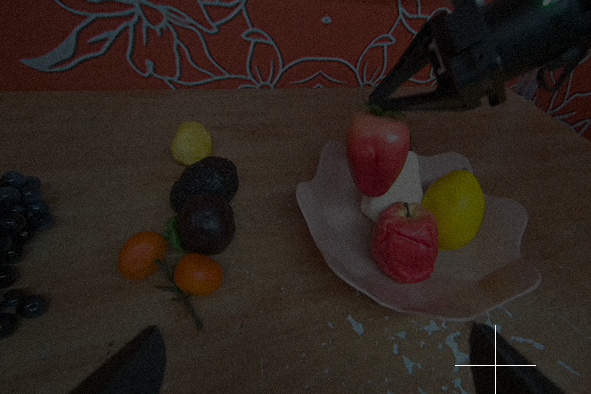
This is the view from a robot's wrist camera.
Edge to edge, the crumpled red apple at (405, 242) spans 64 millimetres.
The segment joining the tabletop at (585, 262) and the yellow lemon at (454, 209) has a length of 215 millimetres.
